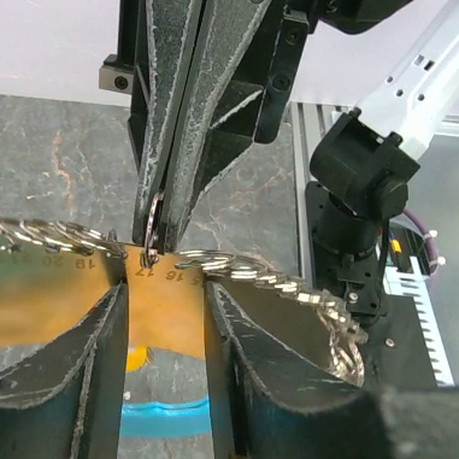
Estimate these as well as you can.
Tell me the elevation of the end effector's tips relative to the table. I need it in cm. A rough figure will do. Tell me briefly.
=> The tool tip's height over the table is 26 cm.
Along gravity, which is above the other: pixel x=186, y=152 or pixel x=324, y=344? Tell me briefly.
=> The one that's higher is pixel x=186, y=152.
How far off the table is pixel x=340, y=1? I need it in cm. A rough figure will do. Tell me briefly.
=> Pixel x=340, y=1 is 30 cm above the table.
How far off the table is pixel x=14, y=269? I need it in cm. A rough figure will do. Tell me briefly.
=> Measured up from the table, pixel x=14, y=269 is at 27 cm.
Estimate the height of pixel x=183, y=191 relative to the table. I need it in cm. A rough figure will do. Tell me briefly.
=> Measured up from the table, pixel x=183, y=191 is at 29 cm.
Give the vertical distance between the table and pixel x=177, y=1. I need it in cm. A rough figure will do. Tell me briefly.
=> Pixel x=177, y=1 is 33 cm above the table.
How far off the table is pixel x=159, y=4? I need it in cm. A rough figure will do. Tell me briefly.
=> Relative to the table, the height of pixel x=159, y=4 is 33 cm.
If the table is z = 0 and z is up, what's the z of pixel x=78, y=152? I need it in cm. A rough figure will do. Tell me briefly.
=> Measured up from the table, pixel x=78, y=152 is at 0 cm.
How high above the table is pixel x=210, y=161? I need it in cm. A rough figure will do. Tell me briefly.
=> Measured up from the table, pixel x=210, y=161 is at 28 cm.
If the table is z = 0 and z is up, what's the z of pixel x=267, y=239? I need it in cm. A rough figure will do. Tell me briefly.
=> Relative to the table, the height of pixel x=267, y=239 is 0 cm.
